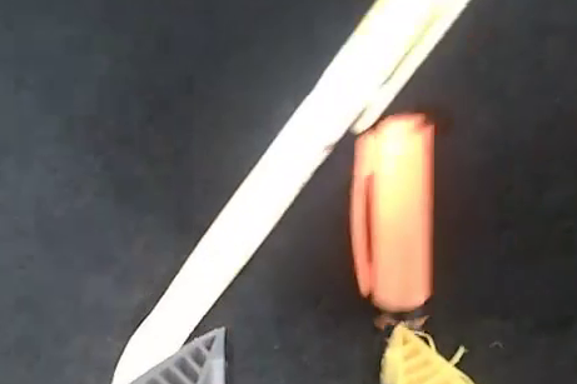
To fit around the orange-capped marker at (392, 179), the fingers should spread 0.7 inches.
End to end, the orange-capped marker at (392, 179) spans about 1.9 inches.
